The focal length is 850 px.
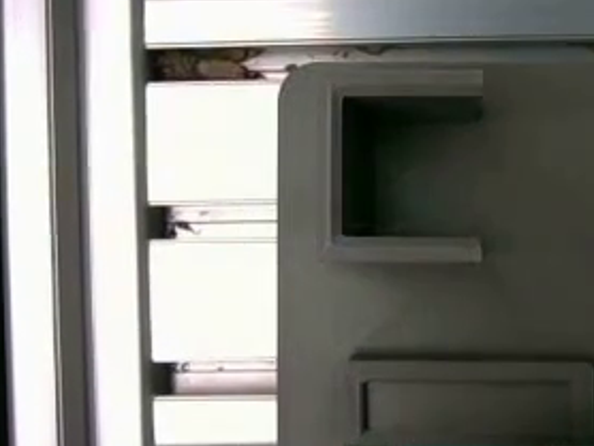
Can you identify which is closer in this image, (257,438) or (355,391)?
(355,391)

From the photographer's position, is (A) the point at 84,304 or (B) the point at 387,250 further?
(A) the point at 84,304

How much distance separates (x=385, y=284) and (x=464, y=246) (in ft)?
0.137

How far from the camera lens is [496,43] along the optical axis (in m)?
0.208

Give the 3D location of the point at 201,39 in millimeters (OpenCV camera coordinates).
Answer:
(-23, -46, 219)

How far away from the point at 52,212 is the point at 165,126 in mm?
36

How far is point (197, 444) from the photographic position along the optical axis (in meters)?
0.219

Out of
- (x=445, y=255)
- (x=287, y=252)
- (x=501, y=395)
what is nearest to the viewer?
(x=445, y=255)

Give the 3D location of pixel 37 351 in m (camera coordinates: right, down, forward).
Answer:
(-0.065, 0.033, 0.223)

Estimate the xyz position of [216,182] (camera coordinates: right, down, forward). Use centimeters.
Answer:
(-2.0, -1.0, 21.8)

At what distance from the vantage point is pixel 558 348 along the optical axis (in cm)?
19.6

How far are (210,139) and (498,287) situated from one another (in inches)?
3.18

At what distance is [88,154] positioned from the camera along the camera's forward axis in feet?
0.734

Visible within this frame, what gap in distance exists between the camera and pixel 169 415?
220 millimetres

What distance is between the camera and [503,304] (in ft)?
0.652

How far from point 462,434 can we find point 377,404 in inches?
0.82

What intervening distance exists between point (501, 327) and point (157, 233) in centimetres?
9.0

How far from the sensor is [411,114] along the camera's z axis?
0.188 metres

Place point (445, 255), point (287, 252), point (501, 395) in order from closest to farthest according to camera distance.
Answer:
point (445, 255), point (501, 395), point (287, 252)

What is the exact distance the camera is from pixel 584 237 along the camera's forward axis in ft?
0.642

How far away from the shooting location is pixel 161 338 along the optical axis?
22.0cm

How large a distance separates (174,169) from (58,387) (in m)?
0.062
